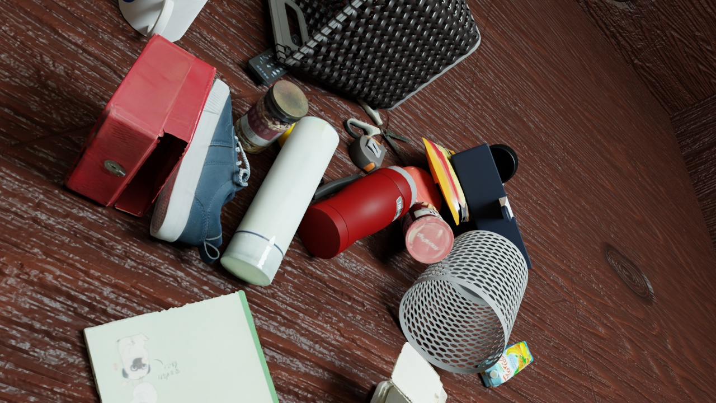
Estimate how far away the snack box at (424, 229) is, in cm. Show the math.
Edge pixels: (426, 202), (426, 264)
Physical size across the line of sight ≈ 9.7 cm
Size in pixels = 264 - 202 = 62 px
Focal length ≈ 510 px
Distance = focal length · physical size / size in pixels = 510 · 9.7 / 62 = 79.8 cm
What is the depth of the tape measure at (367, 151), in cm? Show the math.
Edge pixels: (351, 142), (381, 165)
Physical size across the line of sight ≈ 6.3 cm
Size in pixels = √((381 - 351)² + (165 - 142)²) = 38 px
Distance = focal length · physical size / size in pixels = 510 · 6.3 / 38 = 84.6 cm
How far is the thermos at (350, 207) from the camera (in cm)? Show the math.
Edge pixels: (302, 242), (413, 179)
Physical size across the line of sight ≈ 19.0 cm
Size in pixels = √((413 - 302)² + (242 - 179)²) = 128 px
Distance = focal length · physical size / size in pixels = 510 · 19.0 / 128 = 75.7 cm
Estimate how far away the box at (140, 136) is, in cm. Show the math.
Edge pixels: (189, 53), (100, 204)
Physical size across the line of sight ≈ 18.1 cm
Size in pixels = √((189 - 100)² + (204 - 53)²) = 175 px
Distance = focal length · physical size / size in pixels = 510 · 18.1 / 175 = 52.7 cm
